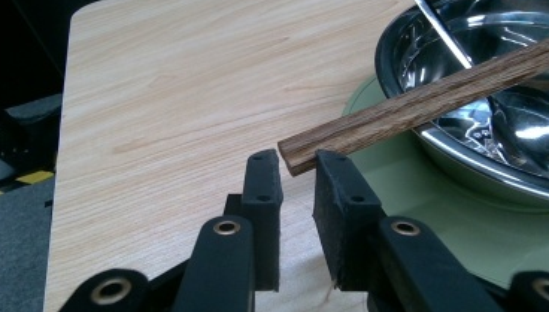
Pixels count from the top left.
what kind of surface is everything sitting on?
a light wood-look tabletop

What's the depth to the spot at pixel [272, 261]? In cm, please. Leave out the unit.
8.0

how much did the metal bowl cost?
i can't tell the bowl's price from a photo.

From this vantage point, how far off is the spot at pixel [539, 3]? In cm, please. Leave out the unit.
16.7

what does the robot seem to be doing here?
it looks like the gripper is picking up or placing a wooden stick by a metal bowl.

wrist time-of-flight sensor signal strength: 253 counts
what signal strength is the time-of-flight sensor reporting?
253 counts

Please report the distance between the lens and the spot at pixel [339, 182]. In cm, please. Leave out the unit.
8.5

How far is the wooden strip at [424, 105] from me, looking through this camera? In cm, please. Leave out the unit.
10.3

